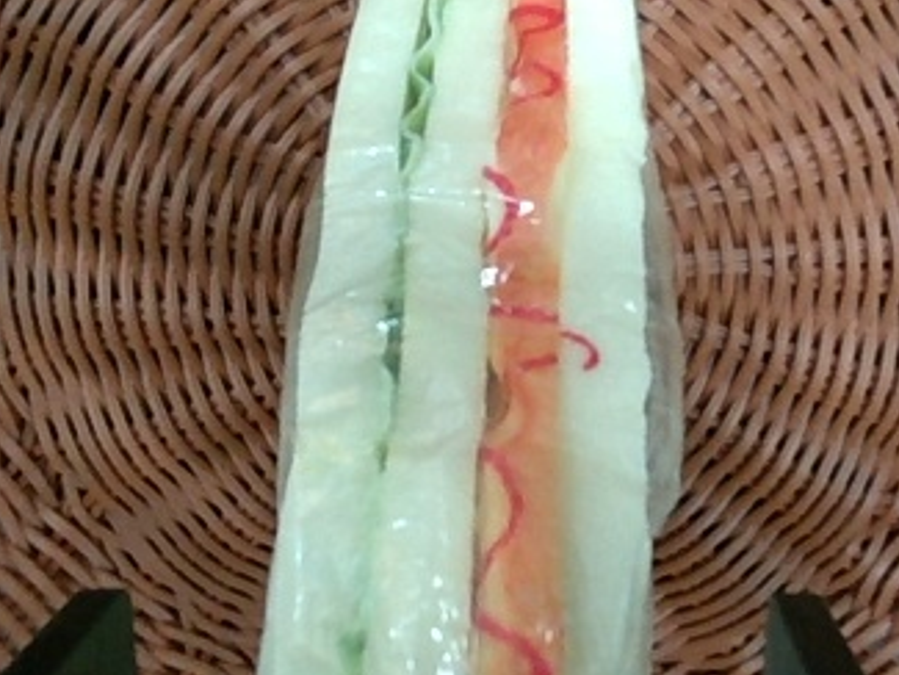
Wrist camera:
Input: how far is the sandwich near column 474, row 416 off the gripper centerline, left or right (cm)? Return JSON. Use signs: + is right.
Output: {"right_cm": 0.4}
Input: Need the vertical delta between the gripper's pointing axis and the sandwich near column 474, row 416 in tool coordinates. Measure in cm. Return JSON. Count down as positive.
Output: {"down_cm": -3.6}
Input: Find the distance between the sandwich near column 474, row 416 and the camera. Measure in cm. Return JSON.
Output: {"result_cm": 14.1}
